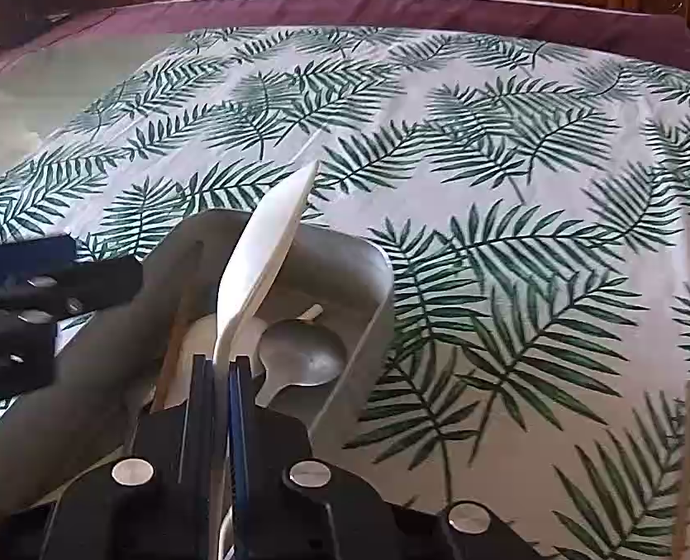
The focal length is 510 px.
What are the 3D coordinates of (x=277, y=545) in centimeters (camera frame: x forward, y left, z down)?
(7.0, 0.8, 4.1)

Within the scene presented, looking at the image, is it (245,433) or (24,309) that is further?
(24,309)

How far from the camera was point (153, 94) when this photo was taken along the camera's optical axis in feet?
1.691

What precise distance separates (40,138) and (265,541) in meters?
0.561

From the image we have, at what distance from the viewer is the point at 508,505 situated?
19.7 cm

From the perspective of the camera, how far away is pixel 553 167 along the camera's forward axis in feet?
1.162

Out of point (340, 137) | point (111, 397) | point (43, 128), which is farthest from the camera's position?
point (43, 128)

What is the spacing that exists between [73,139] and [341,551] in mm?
523

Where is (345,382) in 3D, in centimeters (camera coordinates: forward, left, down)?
(19.0, -0.1, 3.8)

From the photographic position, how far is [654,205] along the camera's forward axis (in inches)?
12.50

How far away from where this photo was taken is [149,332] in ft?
0.812

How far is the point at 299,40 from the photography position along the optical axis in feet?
1.893

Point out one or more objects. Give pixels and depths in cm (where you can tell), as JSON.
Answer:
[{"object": "flat spatula", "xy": [260, 259], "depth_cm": 13.0}, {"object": "cloth", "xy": [553, 152], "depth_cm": 36.6}, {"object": "grey metal tray", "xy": [376, 286]}]

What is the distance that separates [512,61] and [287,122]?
25.8 cm

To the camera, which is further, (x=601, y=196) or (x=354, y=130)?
(x=354, y=130)

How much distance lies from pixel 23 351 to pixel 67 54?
0.818 m

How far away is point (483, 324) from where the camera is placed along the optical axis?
0.868ft

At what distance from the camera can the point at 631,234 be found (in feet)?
0.980
